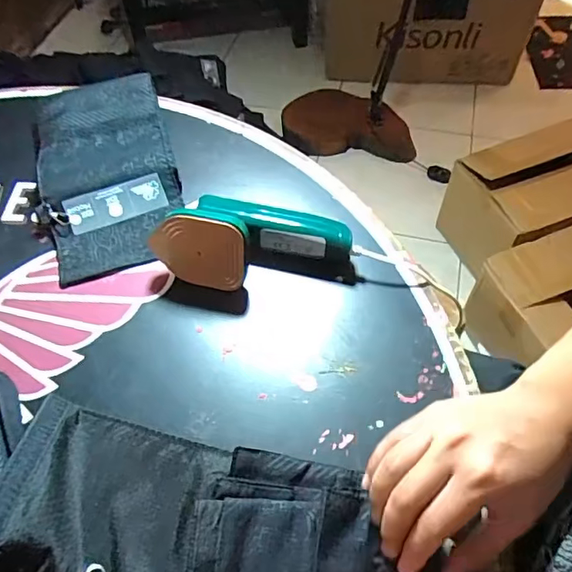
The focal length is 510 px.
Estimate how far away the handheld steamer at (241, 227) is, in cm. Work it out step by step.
Edges: (156, 227), (348, 262)
True size ≈ 18.9 cm
Apparent size = √((348 - 156)² + (262 - 227)²) = 195 px
Distance = focal length × true size / apparent size = 510 × 18.9 / 195 = 49.4 cm
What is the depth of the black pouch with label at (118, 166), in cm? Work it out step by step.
Edges: (83, 86), (129, 268)
True size ≈ 21.5 cm
Apparent size = √((129 - 83)² + (268 - 86)²) = 188 px
Distance = focal length × true size / apparent size = 510 × 21.5 / 188 = 58.3 cm
